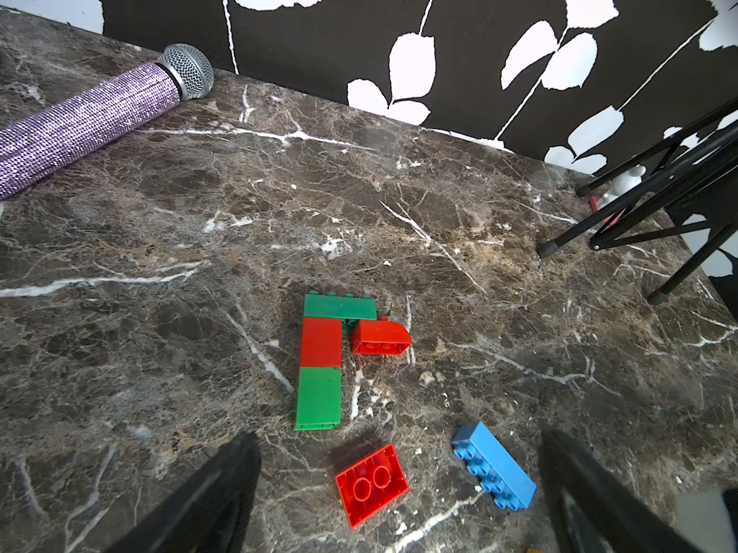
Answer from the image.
how far left or right do the fingers have to go to be in line with the sequinned microphone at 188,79
(Unit: centimetres) No need to be exact.
left by 22
how far left or right do the fingers have to go to be in line with the green brick at 320,379
(Unit: centimetres) No need to be exact.
left by 6
Along the direction of approach, how far does the sequinned microphone lie ahead of the tips, in centimetres? No need to be exact. Digits only.
33
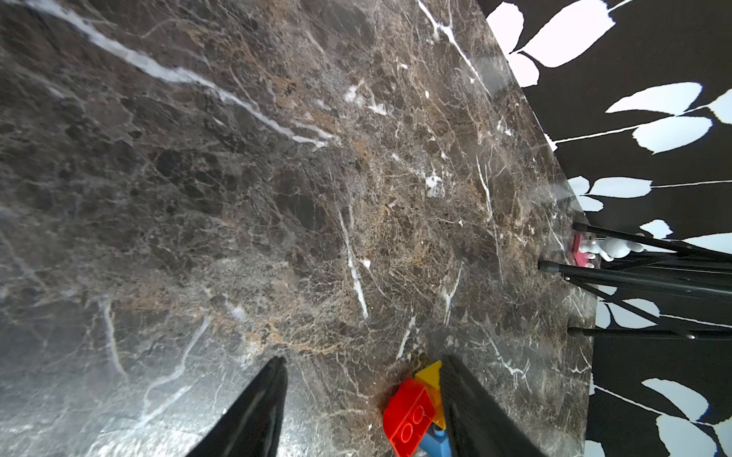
how far left or right do the fingers have to go to be in line with the small red plastic brick at 410,410
(Unit: centimetres) No need to be exact.
right by 4
Along the direction of approach, how far does the small red plastic brick at 410,410 lie ahead of the tips, in centimetres? No need to be exact. Digits only.
6
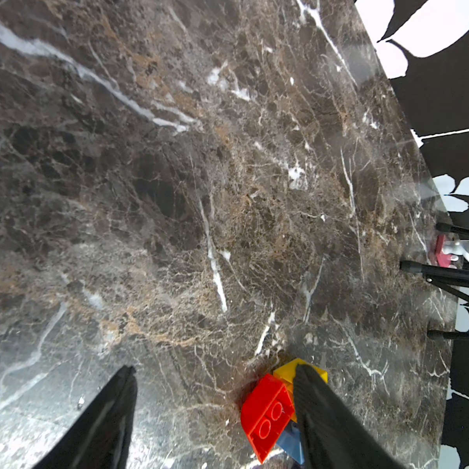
how far left or right do the fingers have to go to be in line with the small red plastic brick at 268,409
(Unit: centimetres) No need to be exact.
right by 5
Along the direction of approach, how far does the small red plastic brick at 268,409 lie ahead of the tips, in centimetres? No need to be exact. Digits only.
6
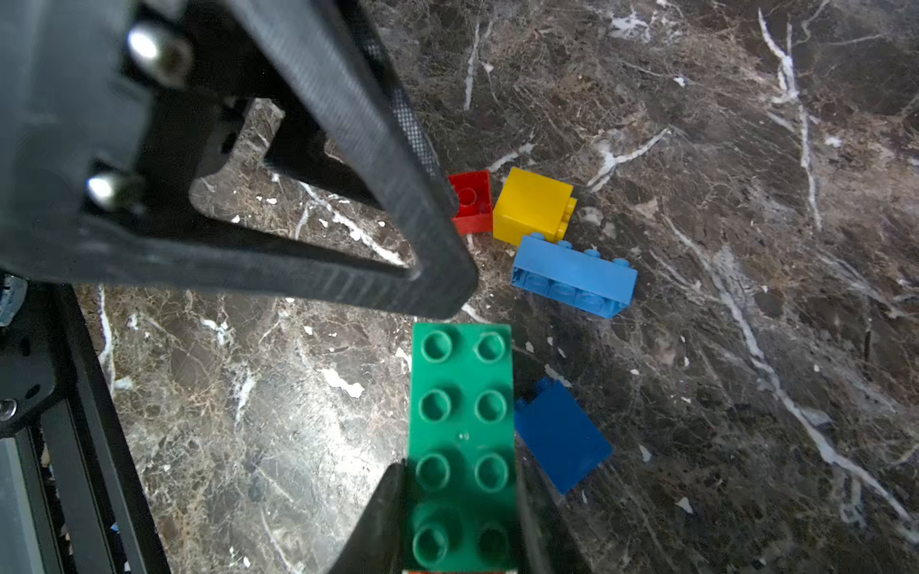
how far left or right do the fingers have to go to be in line with the yellow brick at 534,206
(Unit: centimetres) No need to be exact.
right by 4
Along the direction of approach, how far does the yellow brick at 534,206 lie ahead of the tips, in centimetres? No need to be exact. Digits only.
13
